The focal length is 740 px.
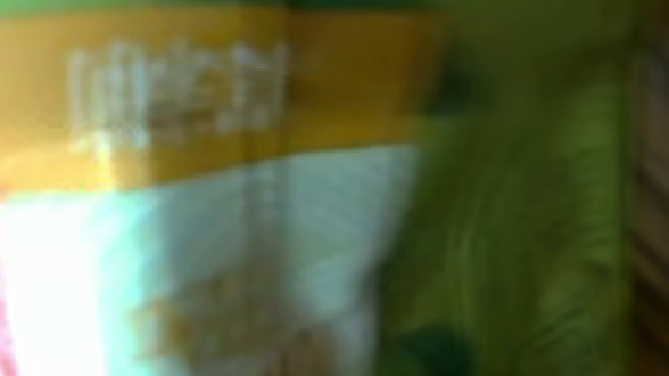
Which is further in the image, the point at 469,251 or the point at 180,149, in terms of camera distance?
the point at 469,251

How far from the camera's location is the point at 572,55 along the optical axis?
74 mm

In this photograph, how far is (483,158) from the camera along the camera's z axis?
68mm

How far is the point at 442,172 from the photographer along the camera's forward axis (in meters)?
0.06

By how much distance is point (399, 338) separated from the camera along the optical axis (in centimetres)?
6.4

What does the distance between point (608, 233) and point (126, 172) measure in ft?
0.20

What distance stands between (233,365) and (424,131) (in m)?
0.02

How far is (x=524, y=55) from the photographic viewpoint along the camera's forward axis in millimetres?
68

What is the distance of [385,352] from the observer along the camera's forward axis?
63 millimetres

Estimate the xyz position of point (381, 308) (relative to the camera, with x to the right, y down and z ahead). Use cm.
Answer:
(0.4, 1.0, 6.2)

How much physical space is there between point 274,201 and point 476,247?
25 mm

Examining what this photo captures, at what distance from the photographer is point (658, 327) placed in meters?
0.09

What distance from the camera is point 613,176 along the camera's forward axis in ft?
0.28

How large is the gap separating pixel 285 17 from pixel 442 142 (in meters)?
0.02

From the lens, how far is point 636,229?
0.295ft

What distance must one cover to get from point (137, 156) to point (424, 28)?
25mm

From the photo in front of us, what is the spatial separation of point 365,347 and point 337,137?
0.02 metres

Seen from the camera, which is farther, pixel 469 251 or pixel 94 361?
pixel 469 251

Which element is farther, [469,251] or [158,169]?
[469,251]

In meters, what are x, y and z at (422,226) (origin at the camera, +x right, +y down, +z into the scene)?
(0.008, 0.003, 0.064)

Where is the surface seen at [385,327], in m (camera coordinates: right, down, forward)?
(0.004, 0.012, 0.063)
